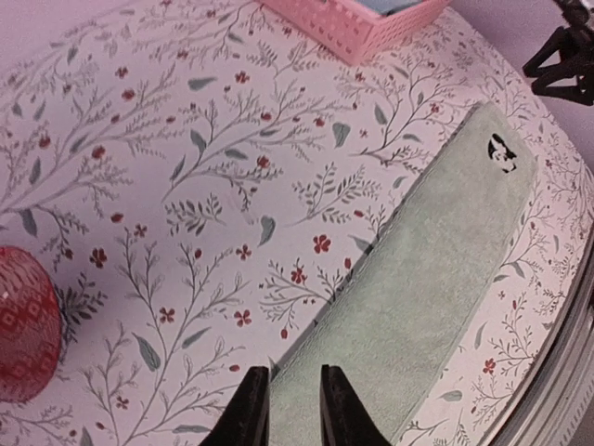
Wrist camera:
Forward gap along the tool axis between gripper tips and the towel at (394, 327)? (in meters)
Answer: 0.134
Along the line the hand is pointing, how far ahead of the fingertips does the red patterned bowl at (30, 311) lie? (in meters)
Answer: 0.081
Find the left/right offset of the red patterned bowl relative to the tips of the gripper. (in meters) Use signs: + is right.
Answer: -0.227
Q: lateral offset of the towel at (394, 327) from the end effector's fingertips. (in meters) Positive means right.
Answer: 0.090
